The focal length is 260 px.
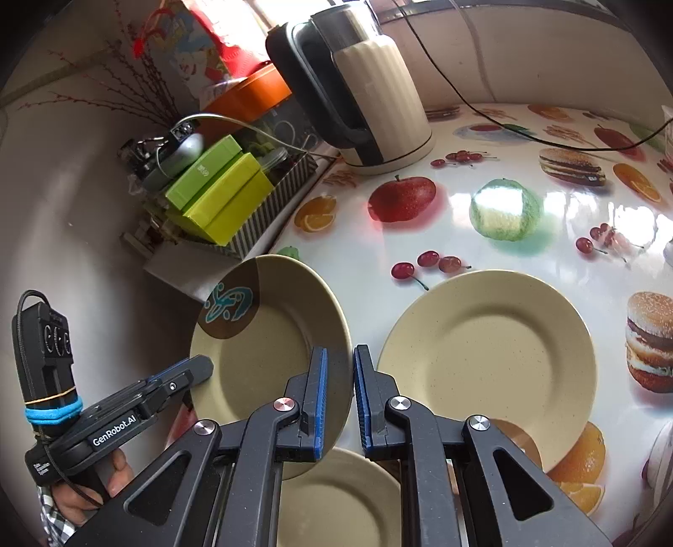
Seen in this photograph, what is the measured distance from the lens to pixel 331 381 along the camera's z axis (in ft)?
0.39

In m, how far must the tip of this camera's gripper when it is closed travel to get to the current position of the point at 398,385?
0.05

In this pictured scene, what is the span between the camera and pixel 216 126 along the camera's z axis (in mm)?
383

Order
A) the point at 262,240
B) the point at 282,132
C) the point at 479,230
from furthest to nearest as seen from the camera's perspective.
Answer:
the point at 282,132
the point at 262,240
the point at 479,230

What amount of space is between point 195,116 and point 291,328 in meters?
0.42

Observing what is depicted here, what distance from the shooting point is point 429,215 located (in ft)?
0.79

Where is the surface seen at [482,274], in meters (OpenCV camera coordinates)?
(0.104, -0.008, 0.163)

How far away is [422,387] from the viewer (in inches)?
5.96

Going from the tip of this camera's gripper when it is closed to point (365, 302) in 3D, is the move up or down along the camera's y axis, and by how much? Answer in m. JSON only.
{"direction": "up", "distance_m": 0.022}

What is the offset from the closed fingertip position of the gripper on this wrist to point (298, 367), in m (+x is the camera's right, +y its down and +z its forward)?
(-0.023, 0.010, 0.012)

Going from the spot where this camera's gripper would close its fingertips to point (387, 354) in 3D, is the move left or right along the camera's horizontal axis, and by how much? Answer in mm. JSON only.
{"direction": "right", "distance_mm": 33}

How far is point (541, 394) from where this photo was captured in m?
0.11

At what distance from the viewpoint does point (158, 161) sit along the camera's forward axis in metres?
0.33

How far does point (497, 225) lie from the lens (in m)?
0.20

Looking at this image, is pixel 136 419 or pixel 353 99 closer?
pixel 136 419

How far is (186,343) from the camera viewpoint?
930 mm

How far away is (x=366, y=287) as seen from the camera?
0.760 ft

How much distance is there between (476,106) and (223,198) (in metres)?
0.47

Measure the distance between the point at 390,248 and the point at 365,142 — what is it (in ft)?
0.45

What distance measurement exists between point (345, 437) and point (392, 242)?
0.18m

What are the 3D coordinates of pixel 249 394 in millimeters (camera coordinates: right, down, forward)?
(-58, 72, 155)

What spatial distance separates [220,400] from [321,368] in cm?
11.2

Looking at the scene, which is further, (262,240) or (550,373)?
(262,240)

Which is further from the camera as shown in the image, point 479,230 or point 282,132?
point 282,132

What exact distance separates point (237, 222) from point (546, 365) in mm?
432

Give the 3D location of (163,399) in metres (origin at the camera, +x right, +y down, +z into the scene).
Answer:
(-0.111, 0.073, 0.127)

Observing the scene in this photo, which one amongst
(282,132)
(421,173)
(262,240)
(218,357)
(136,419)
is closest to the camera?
(136,419)
